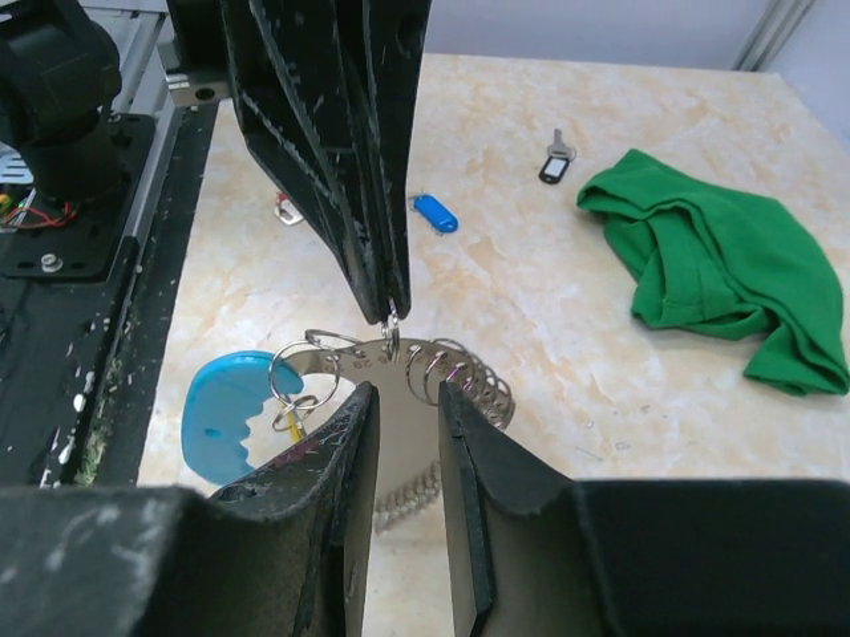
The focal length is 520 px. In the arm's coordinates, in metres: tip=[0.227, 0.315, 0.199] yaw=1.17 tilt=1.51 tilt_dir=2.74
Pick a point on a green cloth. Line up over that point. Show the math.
Green cloth: pixel (721, 262)
Where the gripper would land: (373, 548)
Offset right in the image ≈ 0.259 m
Offset up in the image ≈ 0.207 m
Image right, in the arm's axes = (cos(yaw), sin(yaw)) = (cos(1.17), sin(1.17)) = (0.390, 0.921)
Image up, in the arm's axes = (-sin(yaw), cos(yaw)) = (-0.921, 0.390)
Move = offset right × image right + offset up × image up = 0.259 × (0.390, 0.921) + 0.207 × (-0.921, 0.390) = (-0.090, 0.319) m
Goal = tip + move = (0.227, 0.315) + (-0.090, 0.319) = (0.137, 0.634) m
Length of the move = √((-0.090)² + 0.319²) = 0.331 m
Lined up before moving (within 0.02 m)? 0.331 ≥ 0.02, so no
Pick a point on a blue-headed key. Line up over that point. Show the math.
Blue-headed key: pixel (229, 392)
Where the gripper would land: (373, 548)
Offset right in the image ≈ -0.061 m
Offset up in the image ≈ 0.015 m
Image right, in the arm's axes = (cos(yaw), sin(yaw)) = (cos(1.17), sin(1.17)) = (0.390, 0.921)
Image up, in the arm's axes = (-sin(yaw), cos(yaw)) = (-0.921, 0.390)
Move = offset right × image right + offset up × image up = -0.061 × (0.390, 0.921) + 0.015 × (-0.921, 0.390) = (-0.038, -0.050) m
Goal = tip + move = (0.227, 0.315) + (-0.038, -0.050) = (0.189, 0.265) m
Length of the move = √((-0.038)² + (-0.050)²) = 0.063 m
Lined up before moving (within 0.02 m)? 0.063 ≥ 0.02, so no
